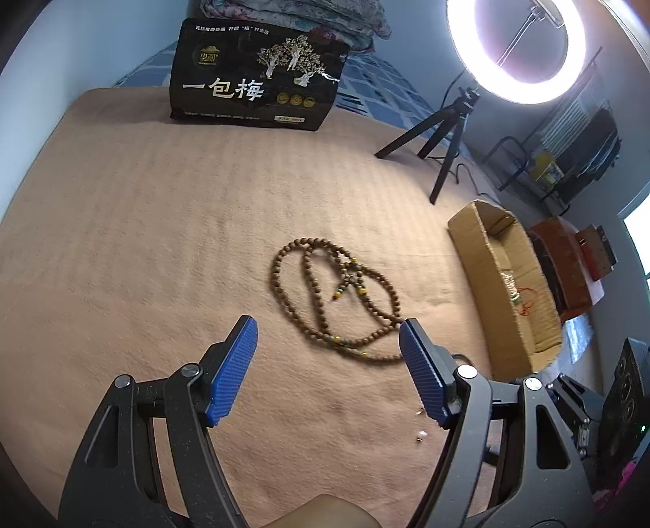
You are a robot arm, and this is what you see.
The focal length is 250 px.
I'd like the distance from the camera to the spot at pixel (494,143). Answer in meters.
1.715
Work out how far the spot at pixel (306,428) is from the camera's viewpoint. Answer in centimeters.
16.0
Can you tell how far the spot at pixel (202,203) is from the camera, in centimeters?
22.5
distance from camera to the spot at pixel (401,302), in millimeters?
253
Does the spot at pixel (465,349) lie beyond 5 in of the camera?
Yep.
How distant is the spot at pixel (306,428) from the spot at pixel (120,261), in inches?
8.2
